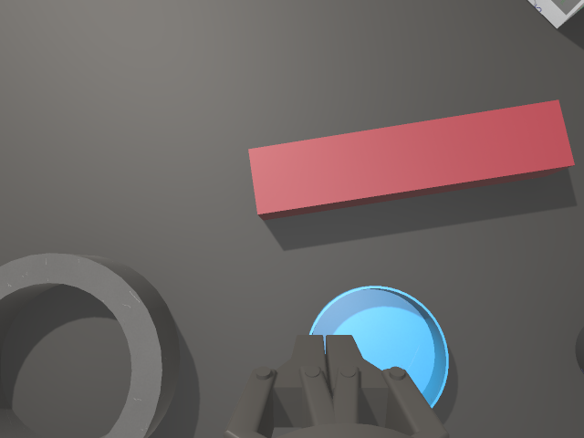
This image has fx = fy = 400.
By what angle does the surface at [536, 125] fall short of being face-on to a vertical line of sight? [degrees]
0
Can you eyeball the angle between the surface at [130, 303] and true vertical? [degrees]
90
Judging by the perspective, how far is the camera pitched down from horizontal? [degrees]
83
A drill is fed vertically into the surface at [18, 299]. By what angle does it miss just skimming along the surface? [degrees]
0
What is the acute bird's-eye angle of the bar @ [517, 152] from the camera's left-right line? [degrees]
9
